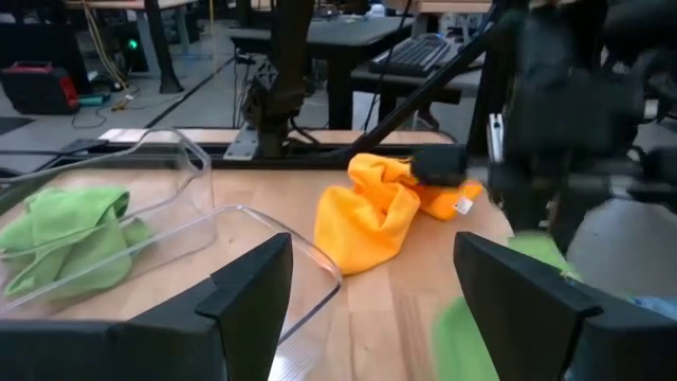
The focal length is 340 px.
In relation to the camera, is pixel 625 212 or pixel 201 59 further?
pixel 201 59

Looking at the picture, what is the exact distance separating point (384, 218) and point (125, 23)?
4.821 metres

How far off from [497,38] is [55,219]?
1.989 ft

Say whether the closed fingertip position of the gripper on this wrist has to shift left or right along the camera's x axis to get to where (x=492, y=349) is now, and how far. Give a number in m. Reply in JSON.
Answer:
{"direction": "right", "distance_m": 0.028}

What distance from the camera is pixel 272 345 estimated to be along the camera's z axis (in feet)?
0.289

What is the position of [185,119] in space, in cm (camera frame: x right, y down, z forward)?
(-144.6, -69.7, 316.9)

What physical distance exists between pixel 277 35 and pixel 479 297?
18.73 inches

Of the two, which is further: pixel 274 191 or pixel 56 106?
pixel 56 106

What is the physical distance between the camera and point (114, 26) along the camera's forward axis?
3.903 meters

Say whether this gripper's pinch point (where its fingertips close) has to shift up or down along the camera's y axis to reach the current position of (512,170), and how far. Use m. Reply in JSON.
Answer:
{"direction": "up", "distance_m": 0.036}

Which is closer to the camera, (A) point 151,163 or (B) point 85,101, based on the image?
(A) point 151,163

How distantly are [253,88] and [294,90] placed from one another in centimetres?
6.7

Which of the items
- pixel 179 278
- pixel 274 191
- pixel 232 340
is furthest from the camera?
pixel 274 191

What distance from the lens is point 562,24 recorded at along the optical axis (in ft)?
0.789

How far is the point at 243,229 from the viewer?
0.470m

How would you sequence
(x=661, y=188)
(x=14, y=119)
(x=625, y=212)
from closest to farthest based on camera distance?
(x=661, y=188) → (x=625, y=212) → (x=14, y=119)

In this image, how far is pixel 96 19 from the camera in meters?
3.674

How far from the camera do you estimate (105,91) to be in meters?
3.668

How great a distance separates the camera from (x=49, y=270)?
13.73 inches

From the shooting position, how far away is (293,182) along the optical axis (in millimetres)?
574

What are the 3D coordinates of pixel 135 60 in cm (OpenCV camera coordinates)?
(-253.7, -164.6, 419.1)

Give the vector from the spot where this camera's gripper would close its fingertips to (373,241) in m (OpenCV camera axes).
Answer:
(0.030, 0.039, 0.309)

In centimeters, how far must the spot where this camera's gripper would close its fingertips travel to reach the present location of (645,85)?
23.0

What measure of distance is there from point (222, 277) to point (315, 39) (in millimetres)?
970

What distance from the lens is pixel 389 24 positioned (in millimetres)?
1159

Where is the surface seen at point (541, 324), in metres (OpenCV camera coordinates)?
(0.039, 0.025, 0.066)

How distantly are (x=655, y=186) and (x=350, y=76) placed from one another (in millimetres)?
835
